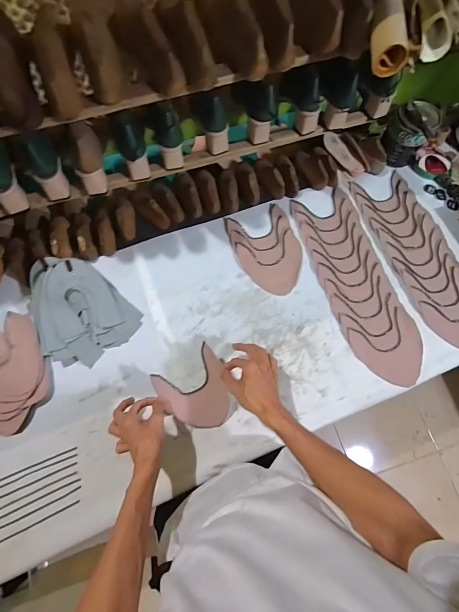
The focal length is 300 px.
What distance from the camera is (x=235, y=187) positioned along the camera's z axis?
810 mm

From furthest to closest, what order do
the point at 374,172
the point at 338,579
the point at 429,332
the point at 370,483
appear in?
the point at 374,172, the point at 429,332, the point at 370,483, the point at 338,579

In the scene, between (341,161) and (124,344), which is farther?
(341,161)

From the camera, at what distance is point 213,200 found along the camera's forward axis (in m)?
0.800

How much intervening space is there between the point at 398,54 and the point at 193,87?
347mm

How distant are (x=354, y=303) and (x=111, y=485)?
2.218 ft

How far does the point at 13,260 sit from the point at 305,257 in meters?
0.720

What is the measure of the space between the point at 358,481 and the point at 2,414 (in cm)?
68.9

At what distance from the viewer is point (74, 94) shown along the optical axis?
1.662 ft

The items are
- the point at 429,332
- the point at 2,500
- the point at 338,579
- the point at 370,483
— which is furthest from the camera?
the point at 429,332

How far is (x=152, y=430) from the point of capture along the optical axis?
52.1 cm

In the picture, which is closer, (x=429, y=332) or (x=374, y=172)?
(x=429, y=332)

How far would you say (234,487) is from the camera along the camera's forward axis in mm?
493

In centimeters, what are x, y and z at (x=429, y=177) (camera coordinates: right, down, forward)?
(58.0, -37.4, 88.1)

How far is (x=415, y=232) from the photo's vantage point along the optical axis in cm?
80.7

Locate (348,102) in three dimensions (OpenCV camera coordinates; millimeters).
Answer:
(285, -488, 728)

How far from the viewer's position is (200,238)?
80.1cm

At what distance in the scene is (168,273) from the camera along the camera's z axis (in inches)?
30.44

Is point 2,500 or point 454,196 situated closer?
point 2,500

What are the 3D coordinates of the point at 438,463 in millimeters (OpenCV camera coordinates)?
(933, 704, 1357)

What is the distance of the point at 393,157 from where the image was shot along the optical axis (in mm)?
874

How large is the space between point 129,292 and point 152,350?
0.155 m

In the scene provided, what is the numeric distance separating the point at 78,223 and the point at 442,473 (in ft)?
5.685
